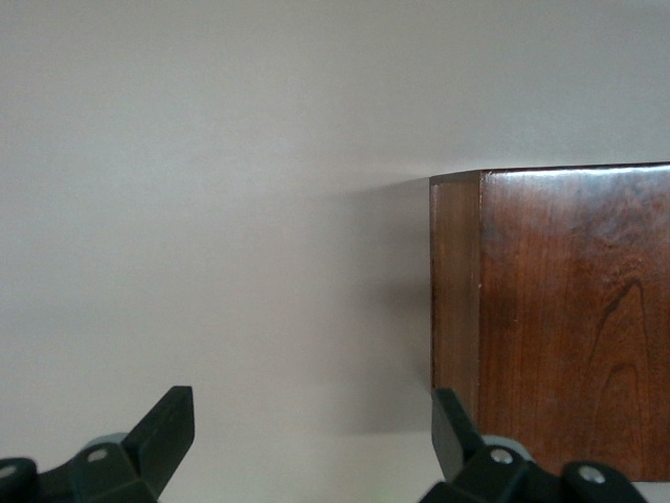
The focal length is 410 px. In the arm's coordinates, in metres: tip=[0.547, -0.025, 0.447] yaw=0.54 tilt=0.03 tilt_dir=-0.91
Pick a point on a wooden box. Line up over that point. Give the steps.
Wooden box: pixel (565, 314)
Where the gripper would land: (330, 261)
Gap right in the picture ~ 0.240 m
Gap up in the picture ~ -0.032 m
Picture right, in the arm's axes = (cos(yaw), sin(yaw)) = (cos(0.54), sin(0.54)) = (0.858, 0.514)
Picture up, in the arm's axes = (-sin(yaw), cos(yaw)) = (-0.514, 0.858)
Move = gap right * picture right + gap up * picture up = 0.240 * (0.858, 0.514) + (-0.032) * (-0.514, 0.858) = (0.222, 0.096) m
Goal = tip + move = (0.547, -0.025) + (0.222, 0.096) = (0.769, 0.071) m
Length of the move = sqrt(0.222**2 + 0.096**2) = 0.242 m
Lined up before the move (within 0.02 m)? 0.242 >= 0.02, so no
